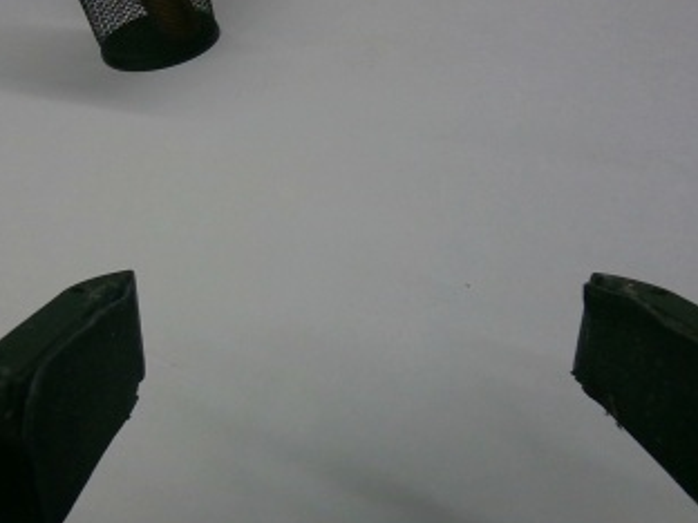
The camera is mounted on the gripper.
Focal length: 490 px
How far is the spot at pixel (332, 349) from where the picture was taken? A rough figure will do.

16cm

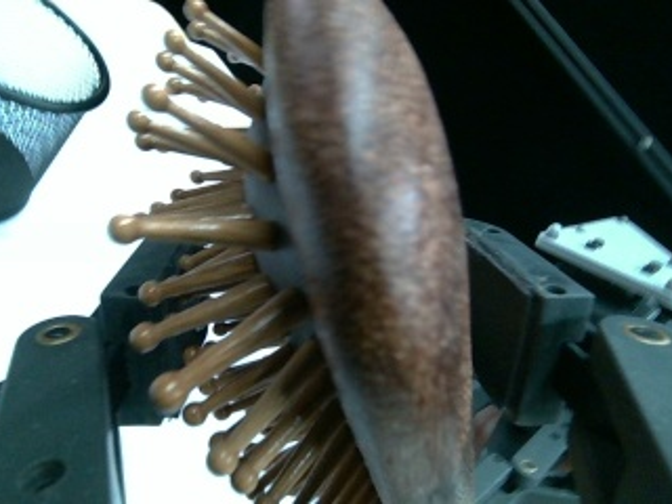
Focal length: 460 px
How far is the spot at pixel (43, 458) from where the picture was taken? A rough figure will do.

5cm

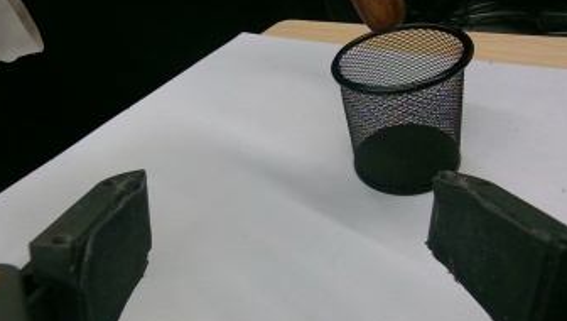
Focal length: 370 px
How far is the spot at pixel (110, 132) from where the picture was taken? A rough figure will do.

50cm

